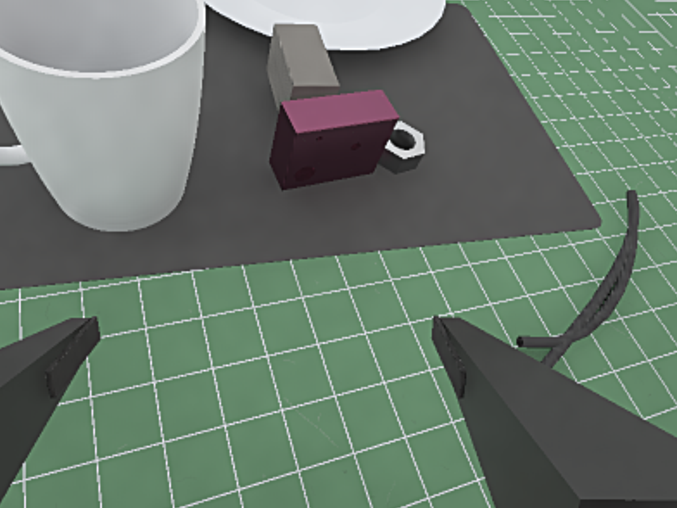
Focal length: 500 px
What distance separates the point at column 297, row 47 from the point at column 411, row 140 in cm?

roughly 10.4 cm

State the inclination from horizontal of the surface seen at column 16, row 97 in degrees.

roughly 88°

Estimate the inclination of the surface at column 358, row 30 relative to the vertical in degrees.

roughly 74°

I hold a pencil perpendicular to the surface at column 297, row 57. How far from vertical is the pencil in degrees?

roughly 0°

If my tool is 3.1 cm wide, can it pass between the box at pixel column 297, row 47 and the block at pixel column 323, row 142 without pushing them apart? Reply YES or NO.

NO

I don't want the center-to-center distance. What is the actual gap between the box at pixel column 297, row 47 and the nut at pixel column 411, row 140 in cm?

roughly 3.6 cm

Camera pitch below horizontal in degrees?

roughly 55°

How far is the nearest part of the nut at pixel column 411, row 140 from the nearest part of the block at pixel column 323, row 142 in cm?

roughly 0.5 cm

